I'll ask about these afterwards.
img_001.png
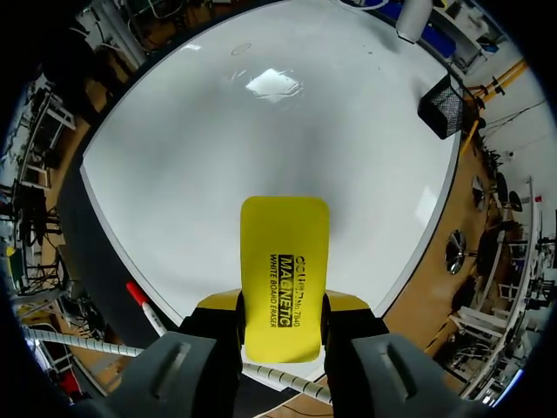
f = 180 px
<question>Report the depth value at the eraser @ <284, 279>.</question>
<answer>Around 8.7 cm.</answer>
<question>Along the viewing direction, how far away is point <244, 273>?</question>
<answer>Approximately 8.8 cm.</answer>
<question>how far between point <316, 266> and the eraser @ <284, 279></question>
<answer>Roughly 1.7 cm in a straight line.</answer>
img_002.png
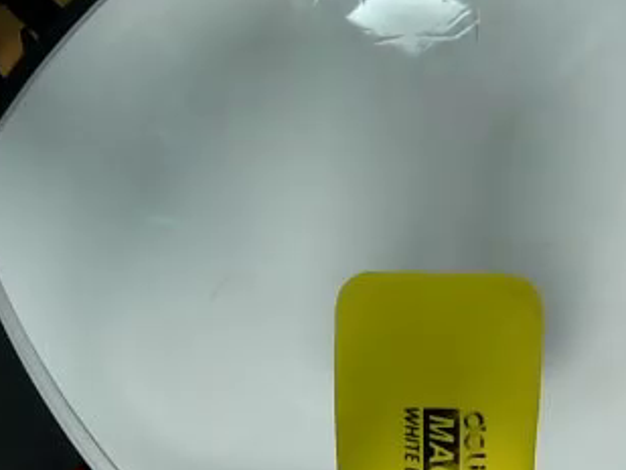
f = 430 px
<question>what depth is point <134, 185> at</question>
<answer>The camera is 24.8 cm from point <134, 185>.</answer>
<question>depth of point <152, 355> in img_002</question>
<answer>It's roughly 21.6 cm from the lens.</answer>
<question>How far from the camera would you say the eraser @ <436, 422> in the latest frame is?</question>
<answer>The depth is 7.9 cm.</answer>
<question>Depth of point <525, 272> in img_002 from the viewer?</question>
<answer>Roughly 17.9 cm from the viewpoint.</answer>
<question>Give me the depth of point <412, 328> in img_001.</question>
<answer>Roughly 19.6 cm.</answer>
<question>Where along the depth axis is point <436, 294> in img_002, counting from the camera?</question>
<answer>8.7 cm, roughly.</answer>
